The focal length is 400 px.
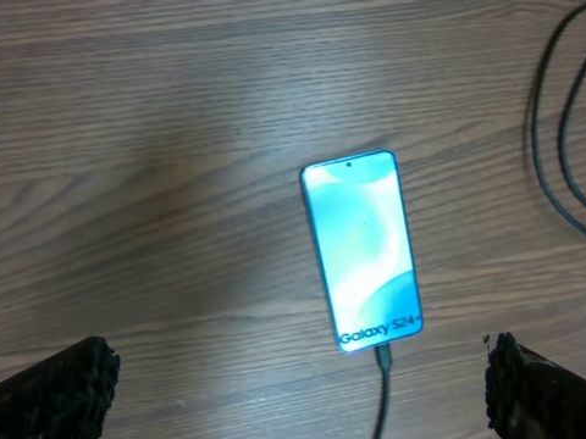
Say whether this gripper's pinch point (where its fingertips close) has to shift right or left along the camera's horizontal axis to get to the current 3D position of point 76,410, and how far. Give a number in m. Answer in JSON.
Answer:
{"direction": "left", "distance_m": 0.048}

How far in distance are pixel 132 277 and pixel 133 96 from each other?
132 millimetres

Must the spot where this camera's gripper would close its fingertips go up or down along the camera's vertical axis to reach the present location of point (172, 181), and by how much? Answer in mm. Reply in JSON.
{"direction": "up", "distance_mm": 62}

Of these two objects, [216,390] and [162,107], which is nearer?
[162,107]

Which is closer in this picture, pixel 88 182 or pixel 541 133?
pixel 88 182

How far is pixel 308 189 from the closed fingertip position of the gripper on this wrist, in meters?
0.215

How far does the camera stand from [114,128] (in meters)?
0.285

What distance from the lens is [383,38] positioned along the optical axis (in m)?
0.299

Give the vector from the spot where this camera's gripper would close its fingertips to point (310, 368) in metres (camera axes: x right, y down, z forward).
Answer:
(0.013, 0.093, 0.239)

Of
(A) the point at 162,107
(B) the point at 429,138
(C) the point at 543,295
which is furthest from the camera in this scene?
(C) the point at 543,295

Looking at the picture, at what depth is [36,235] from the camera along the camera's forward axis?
11.41 inches

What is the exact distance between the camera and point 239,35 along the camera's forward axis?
0.938ft

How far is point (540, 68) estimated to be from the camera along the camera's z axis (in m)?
0.318

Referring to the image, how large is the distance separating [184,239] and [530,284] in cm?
30.3

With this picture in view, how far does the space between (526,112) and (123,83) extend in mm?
317

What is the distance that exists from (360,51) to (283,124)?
0.265ft

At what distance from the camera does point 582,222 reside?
0.346 meters

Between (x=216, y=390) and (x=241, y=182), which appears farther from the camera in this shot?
(x=216, y=390)

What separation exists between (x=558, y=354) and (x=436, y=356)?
12.6 cm

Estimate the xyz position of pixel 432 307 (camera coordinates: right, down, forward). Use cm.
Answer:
(12.2, 7.7, 34.0)

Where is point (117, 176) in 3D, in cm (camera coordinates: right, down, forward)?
(-12.7, -3.1, 29.1)

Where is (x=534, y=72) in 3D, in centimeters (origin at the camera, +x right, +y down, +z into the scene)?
(19.9, -12.1, 31.8)

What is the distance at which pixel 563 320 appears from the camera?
1.183 ft

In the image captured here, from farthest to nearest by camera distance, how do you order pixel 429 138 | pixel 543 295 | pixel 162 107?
pixel 543 295, pixel 429 138, pixel 162 107

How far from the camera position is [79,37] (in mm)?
273

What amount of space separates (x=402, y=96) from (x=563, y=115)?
0.477 ft

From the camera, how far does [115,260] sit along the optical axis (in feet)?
0.983
